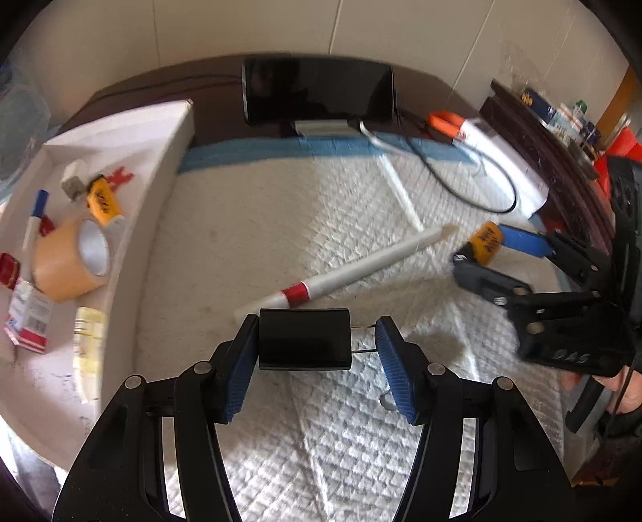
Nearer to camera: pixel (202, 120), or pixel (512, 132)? pixel (202, 120)
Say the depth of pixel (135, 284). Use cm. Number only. 12.1
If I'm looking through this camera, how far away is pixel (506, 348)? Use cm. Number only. 14.8
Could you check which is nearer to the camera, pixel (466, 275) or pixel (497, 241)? pixel (466, 275)
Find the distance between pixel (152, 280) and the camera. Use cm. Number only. 13.6
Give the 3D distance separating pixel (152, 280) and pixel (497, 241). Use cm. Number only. 25.2
